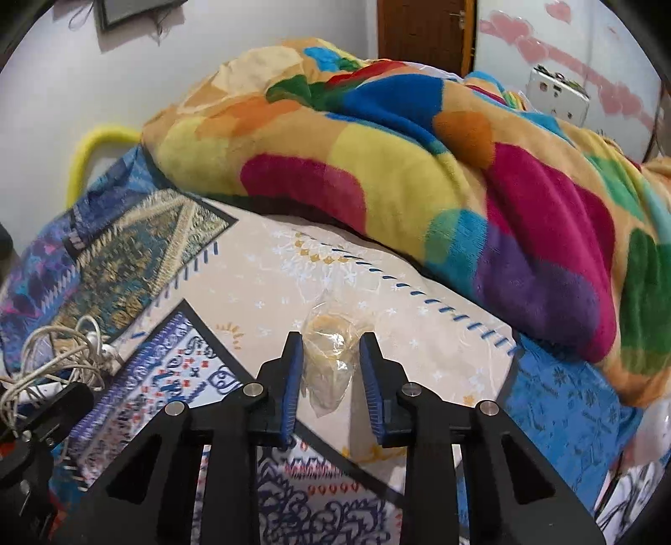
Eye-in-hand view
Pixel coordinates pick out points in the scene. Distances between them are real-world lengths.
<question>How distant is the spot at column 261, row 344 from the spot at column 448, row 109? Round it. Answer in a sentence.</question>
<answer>The distance from the spot at column 448, row 109 to the spot at column 261, row 344 is 0.25m.</answer>
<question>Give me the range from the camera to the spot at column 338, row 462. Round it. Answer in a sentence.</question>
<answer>The depth at the spot at column 338, row 462 is 0.10m.</answer>
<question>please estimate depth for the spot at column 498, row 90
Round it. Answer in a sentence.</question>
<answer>From where the picture was taken, the spot at column 498, row 90 is about 0.41m away.</answer>
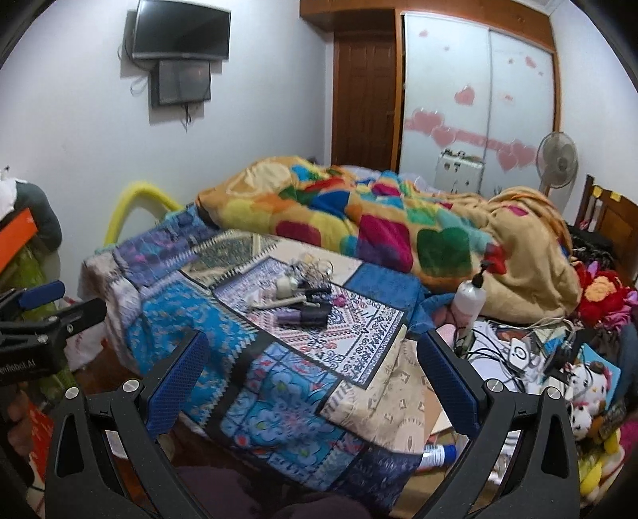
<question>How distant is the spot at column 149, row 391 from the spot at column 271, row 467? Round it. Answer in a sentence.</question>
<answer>The distance from the spot at column 271, row 467 to the spot at column 149, row 391 is 0.33m.</answer>
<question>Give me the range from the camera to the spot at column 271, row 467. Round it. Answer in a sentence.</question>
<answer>The depth at the spot at column 271, row 467 is 0.27m.</answer>
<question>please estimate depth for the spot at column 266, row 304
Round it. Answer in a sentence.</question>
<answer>From where the picture was taken, the spot at column 266, row 304 is about 0.42m away.</answer>
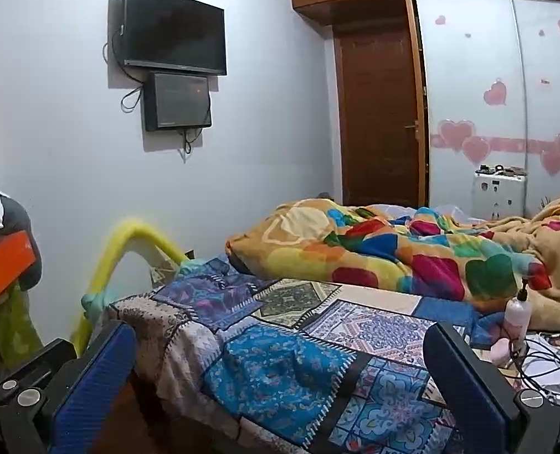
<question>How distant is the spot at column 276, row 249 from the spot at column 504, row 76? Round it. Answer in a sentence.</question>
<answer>The distance from the spot at column 504, row 76 to the spot at column 276, row 249 is 2.14m.</answer>
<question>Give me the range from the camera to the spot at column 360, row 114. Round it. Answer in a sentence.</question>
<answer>The depth at the spot at column 360, row 114 is 3.15m.</answer>
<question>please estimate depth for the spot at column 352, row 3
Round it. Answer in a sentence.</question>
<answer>From where the picture was taken, the spot at column 352, row 3 is about 2.42m away.</answer>
